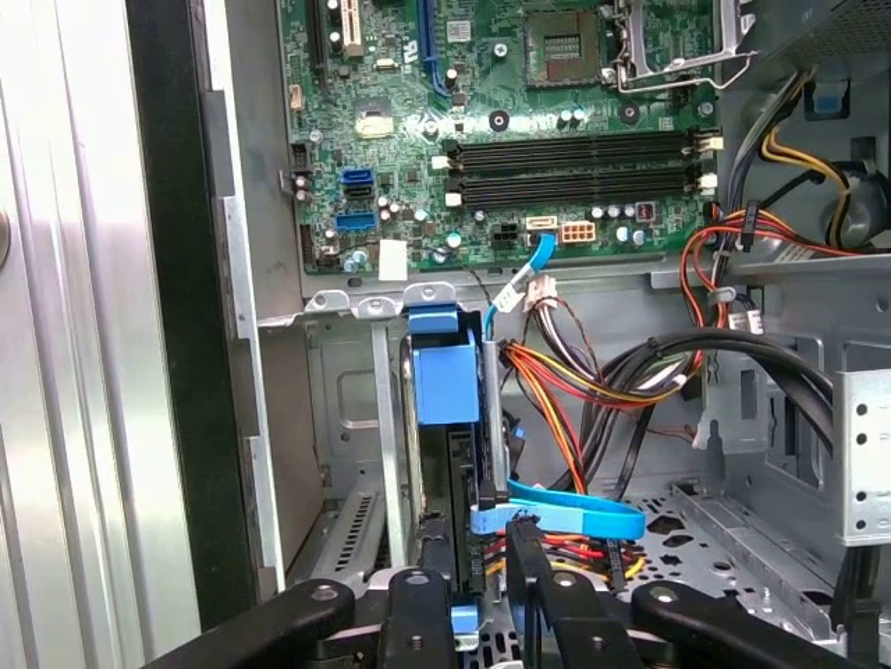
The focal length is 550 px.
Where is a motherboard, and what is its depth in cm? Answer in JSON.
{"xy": [465, 128], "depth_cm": 31.9}
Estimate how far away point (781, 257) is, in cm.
29.0
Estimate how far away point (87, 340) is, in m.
0.35
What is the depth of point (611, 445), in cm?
34.7
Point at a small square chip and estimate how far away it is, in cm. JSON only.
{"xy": [561, 38], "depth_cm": 31.4}
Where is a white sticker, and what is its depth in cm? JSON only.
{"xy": [394, 250], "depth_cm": 27.6}
